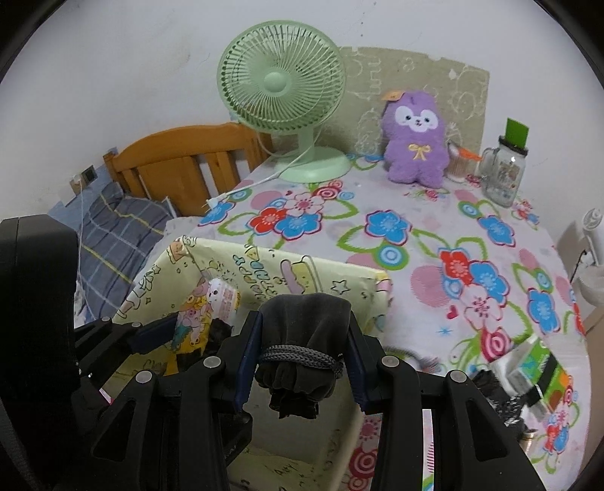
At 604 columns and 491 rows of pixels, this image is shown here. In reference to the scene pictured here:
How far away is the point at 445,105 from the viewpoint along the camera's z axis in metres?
0.367

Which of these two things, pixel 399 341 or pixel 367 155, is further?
pixel 367 155

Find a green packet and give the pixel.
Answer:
(536, 366)

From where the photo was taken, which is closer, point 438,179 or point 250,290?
point 250,290

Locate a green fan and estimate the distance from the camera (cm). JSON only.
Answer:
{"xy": [283, 83], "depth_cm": 27.8}

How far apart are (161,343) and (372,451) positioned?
19.1 centimetres

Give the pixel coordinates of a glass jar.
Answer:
(506, 174)

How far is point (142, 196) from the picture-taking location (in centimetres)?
92.9

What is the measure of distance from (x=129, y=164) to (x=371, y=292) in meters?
1.129

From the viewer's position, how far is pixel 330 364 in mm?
90

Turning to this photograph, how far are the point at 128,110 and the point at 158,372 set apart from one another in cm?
100.3

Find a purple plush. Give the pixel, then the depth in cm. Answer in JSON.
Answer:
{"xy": [415, 147], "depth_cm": 36.8}

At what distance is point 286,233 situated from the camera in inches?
13.61

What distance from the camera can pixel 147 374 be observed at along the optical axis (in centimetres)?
6.2

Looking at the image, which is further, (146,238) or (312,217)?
(146,238)

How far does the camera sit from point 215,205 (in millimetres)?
437

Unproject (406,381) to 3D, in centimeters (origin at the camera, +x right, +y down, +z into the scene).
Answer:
(3.5, 4.0, 6.3)

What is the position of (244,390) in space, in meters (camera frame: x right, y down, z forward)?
(-0.020, 0.046, 0.070)

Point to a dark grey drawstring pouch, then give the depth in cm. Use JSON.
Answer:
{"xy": [302, 325], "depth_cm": 10.0}

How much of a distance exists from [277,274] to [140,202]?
94.6cm

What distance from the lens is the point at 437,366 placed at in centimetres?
18.2

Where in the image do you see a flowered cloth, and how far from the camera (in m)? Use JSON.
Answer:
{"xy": [434, 234], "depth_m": 0.309}

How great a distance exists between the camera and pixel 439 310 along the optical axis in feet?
0.734
